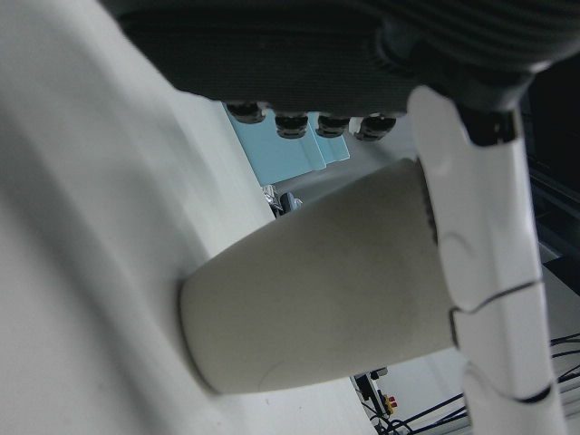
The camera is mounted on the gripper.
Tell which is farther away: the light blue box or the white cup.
The light blue box
